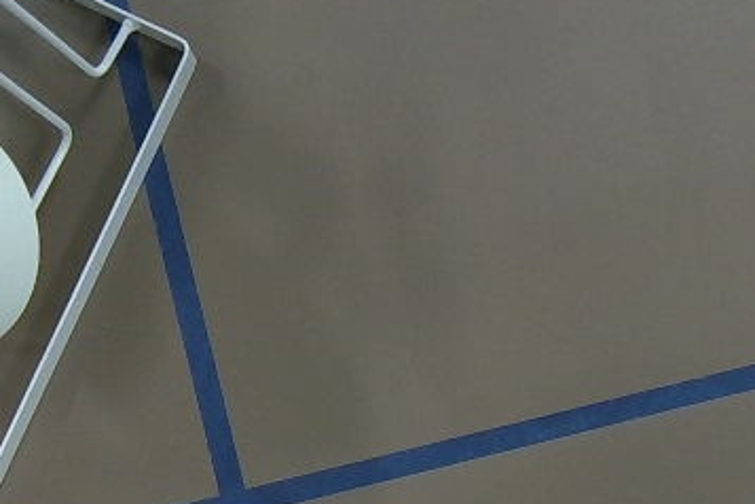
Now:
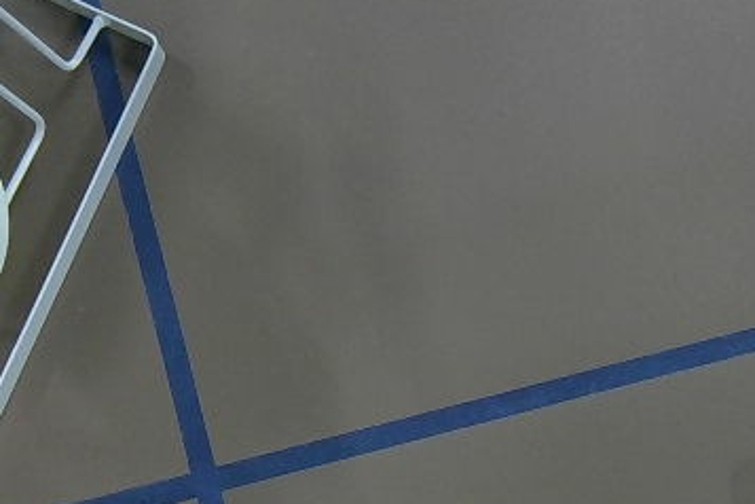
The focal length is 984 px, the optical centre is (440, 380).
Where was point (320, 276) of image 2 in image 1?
[355, 293]
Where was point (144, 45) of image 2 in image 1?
[175, 50]
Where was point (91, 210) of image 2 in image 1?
[119, 222]
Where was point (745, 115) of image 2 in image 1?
out of view
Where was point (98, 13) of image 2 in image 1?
[127, 17]
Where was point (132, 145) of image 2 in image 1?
[161, 154]
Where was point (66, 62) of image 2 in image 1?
[94, 68]
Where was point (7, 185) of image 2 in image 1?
[33, 198]
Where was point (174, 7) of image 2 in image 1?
[206, 11]
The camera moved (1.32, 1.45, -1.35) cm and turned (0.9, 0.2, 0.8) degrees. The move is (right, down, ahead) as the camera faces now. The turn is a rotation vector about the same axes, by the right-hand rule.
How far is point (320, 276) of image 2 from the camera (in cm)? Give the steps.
Same point in image 1: (355, 293)
Lens distortion: small
With the camera's turn undone = (355, 293) rotated by (-0.9, -0.2, -0.8) degrees = (351, 310)
Shift in y = 310 - 276 = 34 px
Pixels from centre = 310 - 380 = -70 px
Depth = (focal length * move down - pixels from centre * move ahead) / shift = (984 * 1.45 - (-70) * (-1.35)) / 34 = (1426.8 - 94.5) / 34 = 1332.3 / 34 = 39.2 cm
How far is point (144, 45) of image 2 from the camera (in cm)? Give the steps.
Same point in image 1: (175, 50)
Lens distortion: small
With the camera's turn undone = (175, 50) rotated by (-0.9, -0.2, -0.8) degrees = (168, 71)
Shift in y = 71 - 45 = 26 px
Pixels from centre = 71 - 380 = -309 px
Depth = (focal length * move down - pixels from centre * move ahead) / shift = (984 * 1.45 - (-309) * (-1.35)) / 26 = (1426.8 - 417.15) / 26 = 1009.65 / 26 = 38.8 cm
